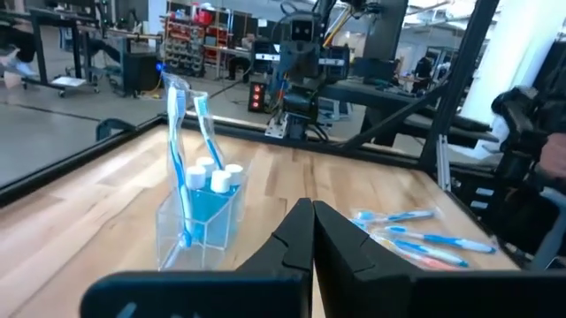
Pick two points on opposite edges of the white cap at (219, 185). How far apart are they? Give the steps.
True size ≈ 2.7 cm
Edge pixels: (219, 193), (221, 171)
Size in the image = sqrt((221 - 219)^2 + (193 - 171)^2) = 22 px
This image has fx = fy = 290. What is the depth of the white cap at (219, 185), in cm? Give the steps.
Distance from the camera = focal length * true size / size in the image = 290 * 2.7 / 22 = 35.6 cm
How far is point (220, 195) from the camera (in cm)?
35.0
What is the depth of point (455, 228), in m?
0.53
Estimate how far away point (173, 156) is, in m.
0.30
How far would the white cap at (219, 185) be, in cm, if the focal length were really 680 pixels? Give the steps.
Distance from the camera = focal length * true size / size in the image = 680 * 2.7 / 22 = 83.5 cm
